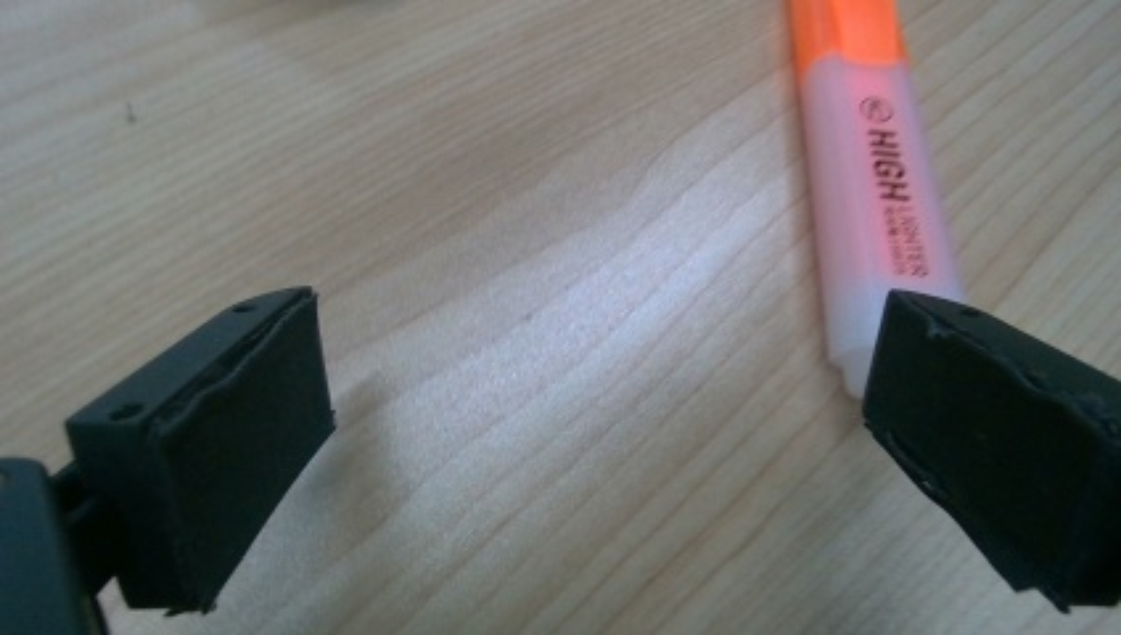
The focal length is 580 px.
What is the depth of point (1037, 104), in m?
0.15
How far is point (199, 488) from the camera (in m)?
0.06
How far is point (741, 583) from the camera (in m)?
0.10
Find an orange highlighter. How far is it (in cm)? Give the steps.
Position in the image: (884, 250)
Edge pixels: (811, 200), (935, 186)
Span in pixels = √((935 - 811)² + (200 - 186)²) = 125 px
Actual span ≈ 2.7 cm
Distance = focal length × actual span / span in pixels = 580 × 2.7 / 125 = 12.5 cm
